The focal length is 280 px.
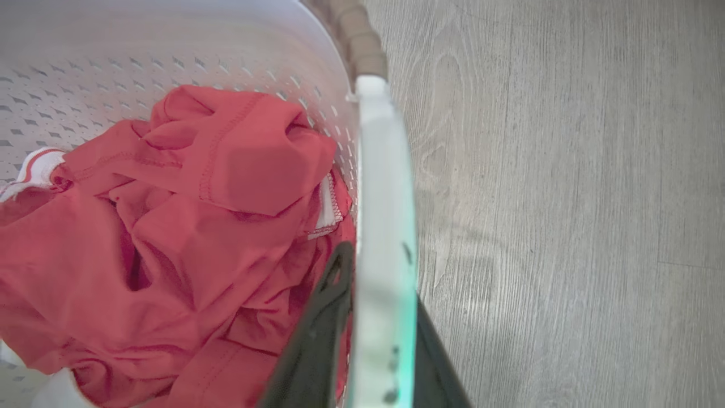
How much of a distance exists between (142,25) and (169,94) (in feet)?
0.108

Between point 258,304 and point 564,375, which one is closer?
point 258,304

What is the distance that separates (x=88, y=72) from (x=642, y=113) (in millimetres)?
499

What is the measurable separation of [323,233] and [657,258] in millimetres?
365

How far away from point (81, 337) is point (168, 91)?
0.474ft

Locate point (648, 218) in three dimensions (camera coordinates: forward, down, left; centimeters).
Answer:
(28.9, 1.8, -31.3)

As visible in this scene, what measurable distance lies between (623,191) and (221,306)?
39.6cm

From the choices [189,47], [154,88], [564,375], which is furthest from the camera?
[564,375]

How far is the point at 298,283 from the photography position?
0.163 metres

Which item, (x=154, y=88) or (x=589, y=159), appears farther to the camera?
(x=589, y=159)

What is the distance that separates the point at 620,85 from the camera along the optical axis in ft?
1.002

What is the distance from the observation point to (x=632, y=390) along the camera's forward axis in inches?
10.95

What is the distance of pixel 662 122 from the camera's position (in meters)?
0.298

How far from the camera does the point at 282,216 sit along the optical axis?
14.5 centimetres

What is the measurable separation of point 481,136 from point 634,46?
217 millimetres

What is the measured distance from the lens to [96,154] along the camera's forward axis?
159 mm

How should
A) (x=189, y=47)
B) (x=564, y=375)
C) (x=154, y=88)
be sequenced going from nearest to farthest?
(x=189, y=47)
(x=154, y=88)
(x=564, y=375)

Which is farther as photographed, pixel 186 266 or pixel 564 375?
pixel 564 375

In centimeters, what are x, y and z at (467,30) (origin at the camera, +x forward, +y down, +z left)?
(32.2, -20.2, -12.6)

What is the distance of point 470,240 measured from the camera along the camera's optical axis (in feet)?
0.986

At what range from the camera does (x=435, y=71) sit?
32.0cm

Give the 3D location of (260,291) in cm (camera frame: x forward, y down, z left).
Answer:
(15.9, 5.1, 5.7)

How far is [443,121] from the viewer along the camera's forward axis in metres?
0.315
